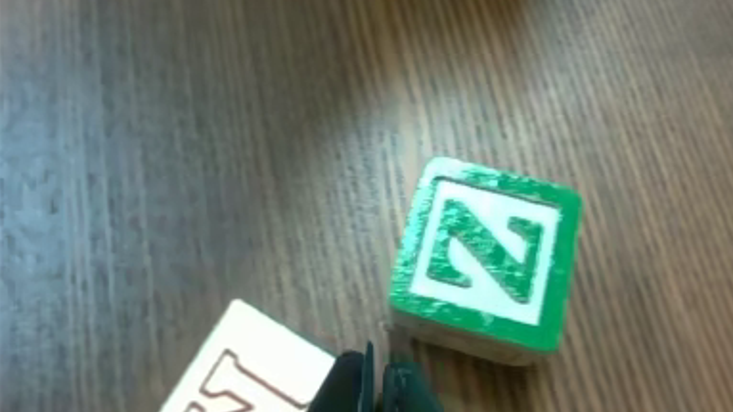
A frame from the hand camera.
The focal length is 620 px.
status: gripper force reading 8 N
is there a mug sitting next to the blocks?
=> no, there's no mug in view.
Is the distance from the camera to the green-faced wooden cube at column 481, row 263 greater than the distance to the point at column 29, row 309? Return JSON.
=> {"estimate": false}
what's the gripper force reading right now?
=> the gripper force is reading 8 N.
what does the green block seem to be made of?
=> it looks like it's made of painted wood.
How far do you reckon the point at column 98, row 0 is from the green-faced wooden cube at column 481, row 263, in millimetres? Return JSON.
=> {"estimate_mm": 132}
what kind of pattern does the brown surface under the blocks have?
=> streaky wood grain
